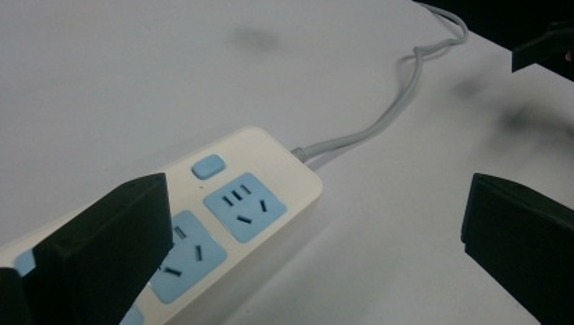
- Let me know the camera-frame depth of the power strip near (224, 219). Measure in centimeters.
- 16.1 cm
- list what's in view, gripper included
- power strip, grey cable, white surface, black gripper fingers
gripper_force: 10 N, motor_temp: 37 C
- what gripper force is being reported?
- 10 N
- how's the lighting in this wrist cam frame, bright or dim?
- fairly dim, greyish
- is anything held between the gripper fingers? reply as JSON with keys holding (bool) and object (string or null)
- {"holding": false, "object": null}
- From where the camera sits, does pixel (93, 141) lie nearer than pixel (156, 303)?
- No
